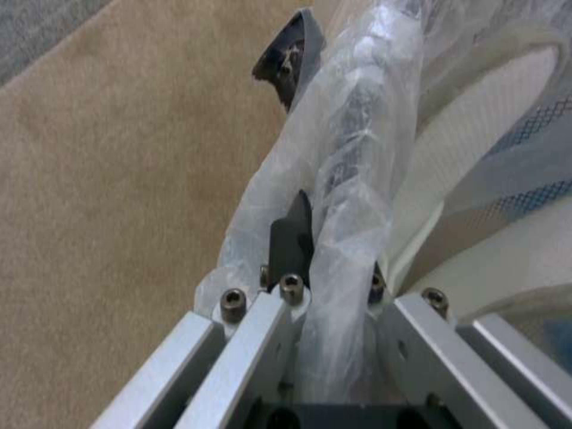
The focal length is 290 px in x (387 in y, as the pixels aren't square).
Can you tell how far point (x=318, y=304) is from the camera?
A. 102 mm B. 147 mm
A
Find the depth of point (x=52, y=308).
A. 369 mm B. 620 mm C. 1044 mm D. 219 mm
A
How far from the camera would you say point (x=461, y=149) is?
A. 303 mm B. 141 mm C. 66 mm
B
Point (x=52, y=308) is how far from point (x=265, y=336)?
A. 417 mm B. 608 mm
A
Distance from point (x=161, y=131) to point (x=461, y=149)?
A. 211 mm B. 814 mm C. 108 mm D. 415 mm
D
Depth to point (x=471, y=361), please.
A. 252 mm B. 134 mm C. 71 mm
C
So how far away from us is point (x=59, y=207) in this picture?
A. 397 mm B. 739 mm C. 1375 mm
A
